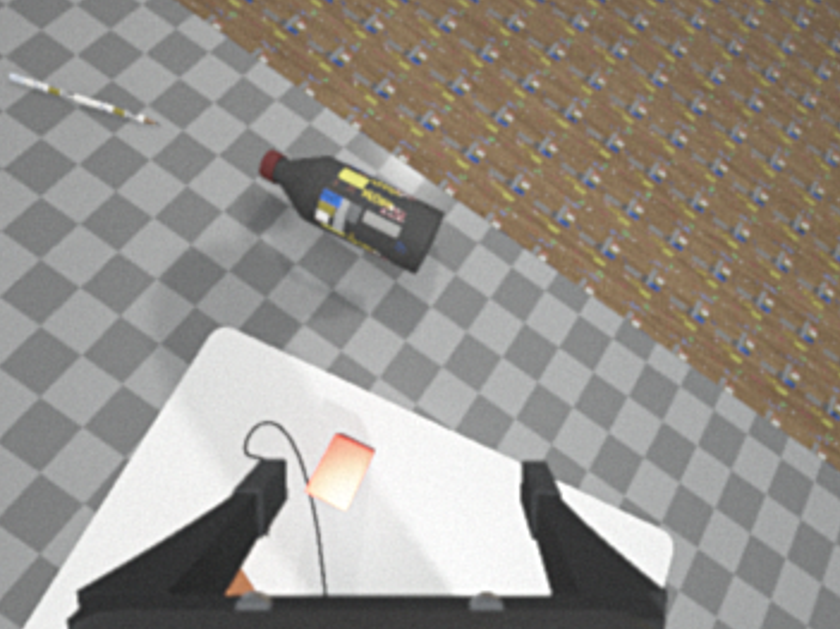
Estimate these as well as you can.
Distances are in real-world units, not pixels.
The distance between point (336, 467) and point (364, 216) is 21.7 cm.
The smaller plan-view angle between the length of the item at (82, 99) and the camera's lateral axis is 16 deg.
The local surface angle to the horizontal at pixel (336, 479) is 0 deg.
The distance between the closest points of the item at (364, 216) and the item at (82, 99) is 12.8 cm.
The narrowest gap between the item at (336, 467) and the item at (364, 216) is 16.2 cm.
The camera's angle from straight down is 15 deg.
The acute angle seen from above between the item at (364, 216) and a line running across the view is 25 deg.
